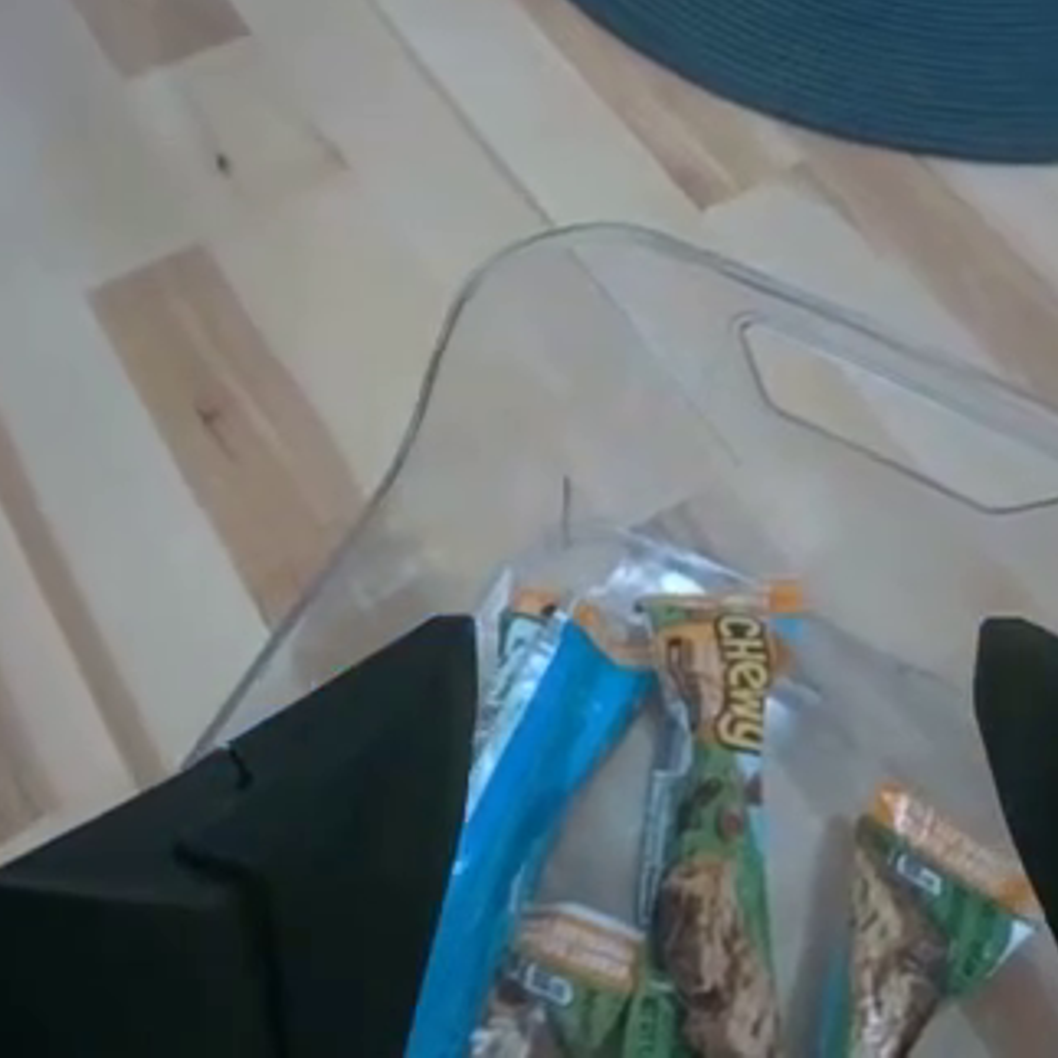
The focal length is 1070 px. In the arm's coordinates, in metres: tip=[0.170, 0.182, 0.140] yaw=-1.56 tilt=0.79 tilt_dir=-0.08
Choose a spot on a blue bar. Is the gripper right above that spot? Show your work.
Blue bar: pixel (509, 820)
Where the gripper would land: (613, 833)
Offset right in the picture ~ -0.025 m
Offset up in the picture ~ -0.001 m
Picture right, in the arm's axes = (cos(yaw), sin(yaw)) = (cos(-1.56), sin(-1.56)) = (0.011, -1.000)
Picture up, in the arm's axes = (-sin(yaw), cos(yaw)) = (1.000, 0.011)
Move = offset right * picture right + offset up * picture up = -0.025 * (0.011, -1.000) + (-0.001) * (1.000, 0.011) = (-0.001, 0.025) m
Target = tip + move = (0.170, 0.182) + (-0.001, 0.025) = (0.169, 0.207) m
Distance to move = sqrt((-0.001)**2 + 0.025**2) = 0.025 m
Lined up (within 0.02 m)? 0.025 >= 0.02, so no
